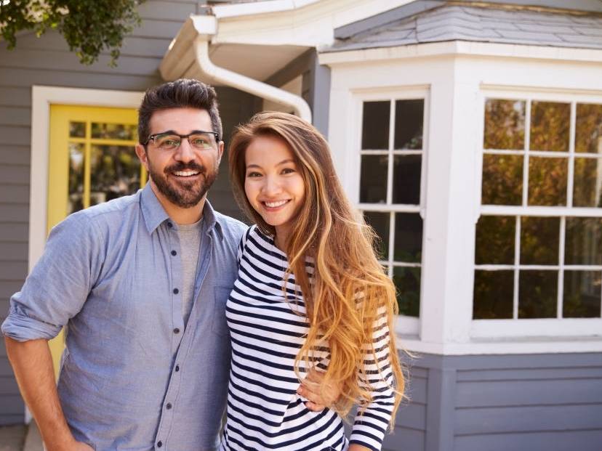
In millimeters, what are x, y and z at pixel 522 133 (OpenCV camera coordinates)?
(1259, -521, 4026)

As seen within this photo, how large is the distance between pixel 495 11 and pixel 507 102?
2.13 feet

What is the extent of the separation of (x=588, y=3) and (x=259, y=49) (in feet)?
6.81

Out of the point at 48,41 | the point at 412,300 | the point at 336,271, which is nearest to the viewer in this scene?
the point at 336,271

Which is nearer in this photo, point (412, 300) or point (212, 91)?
point (212, 91)

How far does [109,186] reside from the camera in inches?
215

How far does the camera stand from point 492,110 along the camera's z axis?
3981 mm

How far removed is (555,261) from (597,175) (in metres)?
0.57

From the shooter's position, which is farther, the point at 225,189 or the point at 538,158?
the point at 225,189

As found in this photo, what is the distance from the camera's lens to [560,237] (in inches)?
163

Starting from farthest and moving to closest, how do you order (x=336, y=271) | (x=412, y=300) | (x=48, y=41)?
(x=48, y=41), (x=412, y=300), (x=336, y=271)

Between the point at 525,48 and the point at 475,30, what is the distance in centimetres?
29

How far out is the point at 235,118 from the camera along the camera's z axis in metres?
5.47

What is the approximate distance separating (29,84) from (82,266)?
12.2 ft

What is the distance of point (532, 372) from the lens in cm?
403

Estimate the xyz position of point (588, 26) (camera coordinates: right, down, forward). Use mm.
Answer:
(1715, -1188, 4217)

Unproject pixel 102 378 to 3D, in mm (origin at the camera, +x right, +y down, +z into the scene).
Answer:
(-535, 412, 1923)

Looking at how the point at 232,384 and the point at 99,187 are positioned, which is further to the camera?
the point at 99,187

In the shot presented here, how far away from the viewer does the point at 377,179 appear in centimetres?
412

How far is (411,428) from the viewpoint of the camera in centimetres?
398

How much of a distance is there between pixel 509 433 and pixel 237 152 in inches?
110

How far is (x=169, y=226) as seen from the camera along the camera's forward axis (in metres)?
2.04

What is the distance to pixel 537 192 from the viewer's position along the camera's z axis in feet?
13.4
